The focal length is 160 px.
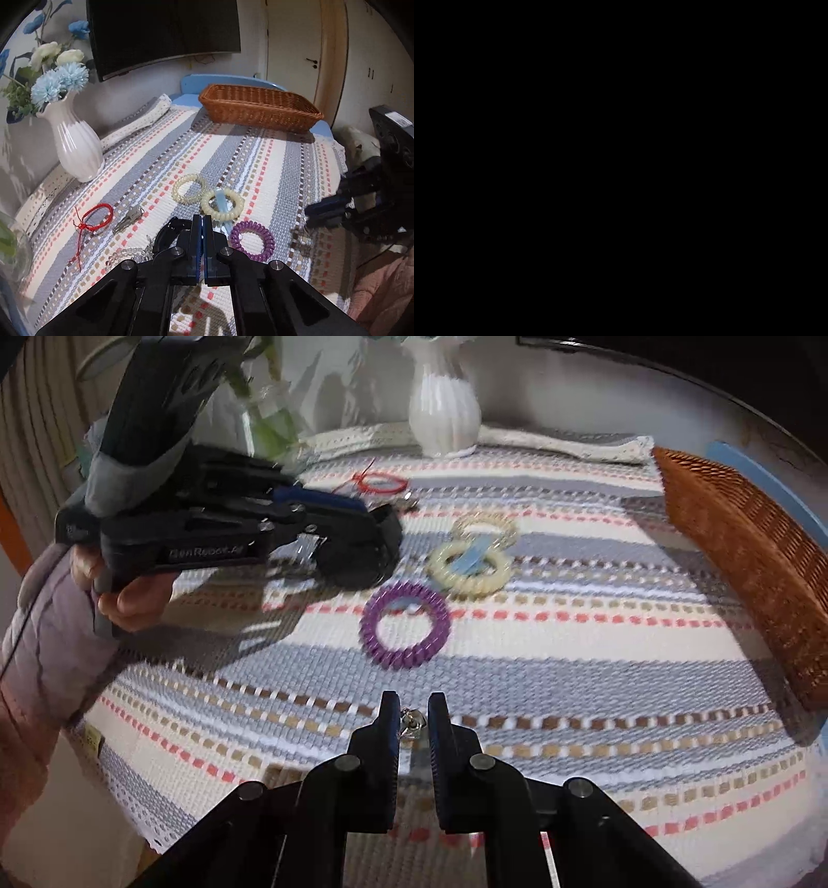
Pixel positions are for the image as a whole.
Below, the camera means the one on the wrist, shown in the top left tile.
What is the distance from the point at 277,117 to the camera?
29.1 cm

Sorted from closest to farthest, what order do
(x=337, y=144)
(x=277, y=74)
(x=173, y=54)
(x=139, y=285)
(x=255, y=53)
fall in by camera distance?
(x=139, y=285)
(x=337, y=144)
(x=173, y=54)
(x=255, y=53)
(x=277, y=74)

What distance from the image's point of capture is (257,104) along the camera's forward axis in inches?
10.98

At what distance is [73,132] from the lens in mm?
191

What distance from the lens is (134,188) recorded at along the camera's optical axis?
238mm

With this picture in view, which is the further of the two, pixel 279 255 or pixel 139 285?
pixel 279 255

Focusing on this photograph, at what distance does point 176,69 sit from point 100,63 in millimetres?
398

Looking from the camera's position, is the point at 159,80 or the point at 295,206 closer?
the point at 295,206

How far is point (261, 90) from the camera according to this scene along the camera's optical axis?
0.40 metres

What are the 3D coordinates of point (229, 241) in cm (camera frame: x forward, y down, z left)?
(16.6, 7.2, -2.9)

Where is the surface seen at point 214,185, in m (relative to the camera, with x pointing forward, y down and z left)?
(0.232, 0.013, -0.015)

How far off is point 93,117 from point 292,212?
47.7 centimetres

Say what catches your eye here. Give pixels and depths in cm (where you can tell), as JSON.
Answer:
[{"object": "bracelets", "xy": [223, 204]}, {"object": "vase", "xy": [75, 150], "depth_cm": 20.2}, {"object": "tablecloth", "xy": [271, 165], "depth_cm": 25.3}, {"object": "basket", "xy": [261, 108], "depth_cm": 27.6}, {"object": "keys", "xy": [129, 218], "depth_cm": 19.6}]

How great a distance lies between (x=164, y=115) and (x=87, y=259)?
39.4 centimetres

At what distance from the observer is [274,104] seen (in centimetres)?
41.0

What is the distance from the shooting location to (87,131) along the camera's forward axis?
22.0 centimetres

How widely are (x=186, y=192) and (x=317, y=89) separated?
2250 mm

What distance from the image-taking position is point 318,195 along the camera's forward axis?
7.91 inches
